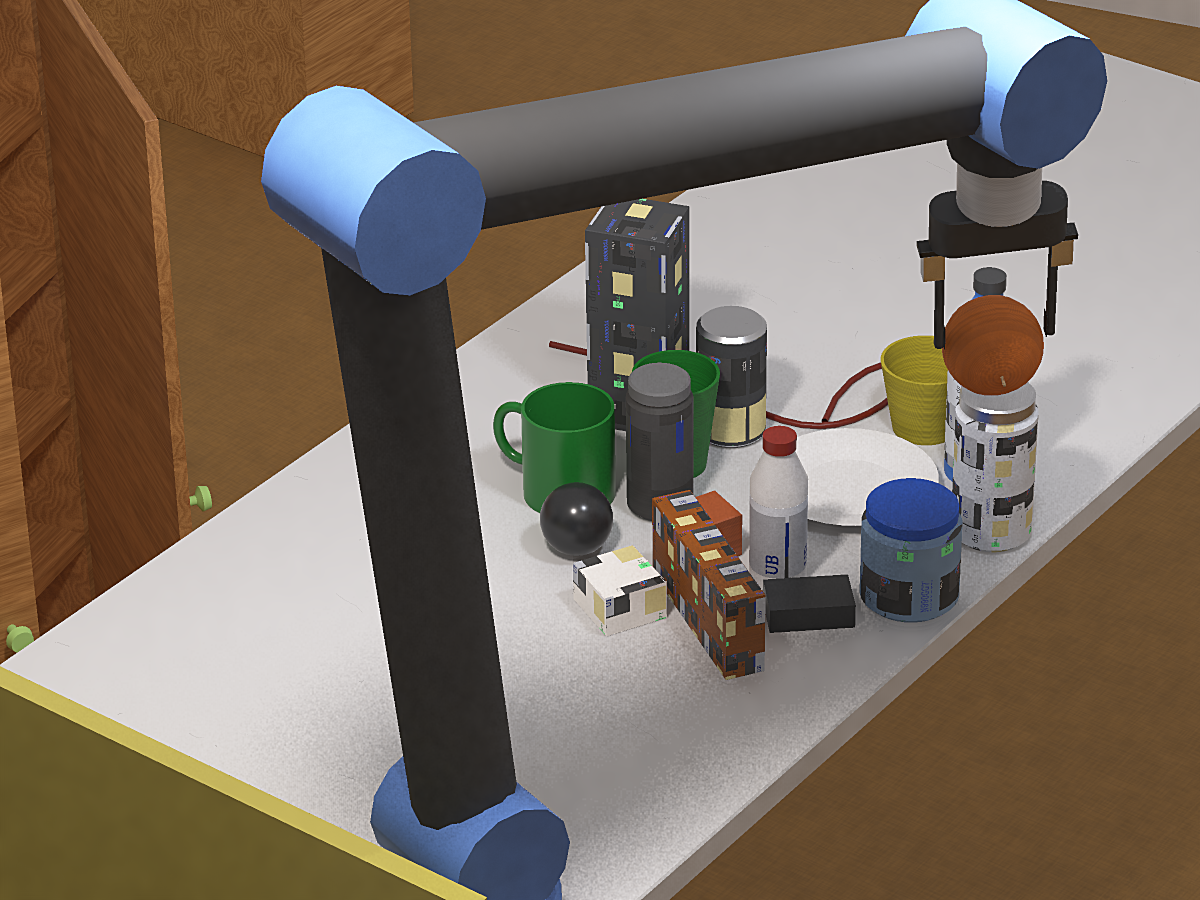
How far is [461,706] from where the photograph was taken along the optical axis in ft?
9.88

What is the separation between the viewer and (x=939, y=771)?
454.7cm

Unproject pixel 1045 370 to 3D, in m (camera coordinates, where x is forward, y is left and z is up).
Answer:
(3.872, -0.433, 0.077)

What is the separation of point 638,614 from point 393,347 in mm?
760

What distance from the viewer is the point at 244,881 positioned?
3.13 metres

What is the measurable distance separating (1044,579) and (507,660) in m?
1.51

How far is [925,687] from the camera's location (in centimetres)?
468.2

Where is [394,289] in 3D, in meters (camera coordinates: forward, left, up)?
(2.753, 0.142, 0.111)

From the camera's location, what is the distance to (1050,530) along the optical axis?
3.64 metres

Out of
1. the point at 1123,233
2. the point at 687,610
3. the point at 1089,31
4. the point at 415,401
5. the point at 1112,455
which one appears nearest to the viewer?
the point at 415,401

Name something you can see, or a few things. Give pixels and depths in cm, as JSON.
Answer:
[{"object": "jar", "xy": [995, 467], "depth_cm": 355.6}, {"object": "ball", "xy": [576, 519], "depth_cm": 357.4}]

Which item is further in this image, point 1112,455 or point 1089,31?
point 1089,31

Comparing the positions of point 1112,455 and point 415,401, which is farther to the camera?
point 1112,455

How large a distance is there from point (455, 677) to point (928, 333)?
107.3cm

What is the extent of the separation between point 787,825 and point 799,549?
0.98 metres

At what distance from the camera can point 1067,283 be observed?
400.9 cm

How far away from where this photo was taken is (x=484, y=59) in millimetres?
6024

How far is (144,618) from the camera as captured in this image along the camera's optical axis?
11.629 ft
